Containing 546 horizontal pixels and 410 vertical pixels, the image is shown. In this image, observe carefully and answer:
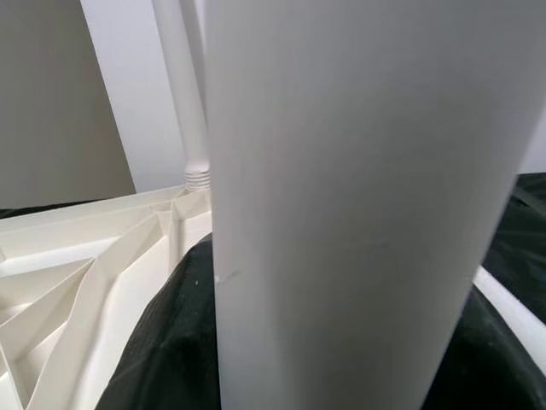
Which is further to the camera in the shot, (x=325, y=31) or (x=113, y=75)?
(x=113, y=75)

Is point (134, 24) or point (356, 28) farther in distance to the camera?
point (134, 24)

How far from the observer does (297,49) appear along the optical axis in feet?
0.153

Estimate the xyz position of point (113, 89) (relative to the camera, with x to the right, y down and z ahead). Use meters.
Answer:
(-0.228, -0.160, 0.495)

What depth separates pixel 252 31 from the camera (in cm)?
4.8

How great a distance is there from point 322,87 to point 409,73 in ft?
0.038

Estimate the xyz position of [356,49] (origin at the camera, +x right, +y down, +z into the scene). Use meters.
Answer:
(0.011, -0.020, 0.045)

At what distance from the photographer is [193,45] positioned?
1.346 ft

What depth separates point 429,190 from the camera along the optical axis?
0.172 ft

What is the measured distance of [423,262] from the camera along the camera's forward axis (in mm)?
57

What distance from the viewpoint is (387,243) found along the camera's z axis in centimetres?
5.5

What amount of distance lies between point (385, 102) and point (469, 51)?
13mm

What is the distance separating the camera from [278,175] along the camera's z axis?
53 millimetres

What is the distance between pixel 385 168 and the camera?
0.166 feet

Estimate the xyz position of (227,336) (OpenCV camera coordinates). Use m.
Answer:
(-0.008, 0.023, 0.059)

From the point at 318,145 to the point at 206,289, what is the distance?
33 mm

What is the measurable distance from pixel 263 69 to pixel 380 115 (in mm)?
18

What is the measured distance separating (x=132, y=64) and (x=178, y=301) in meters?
0.498

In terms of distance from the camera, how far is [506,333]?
0.061 metres

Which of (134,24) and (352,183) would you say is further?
(134,24)
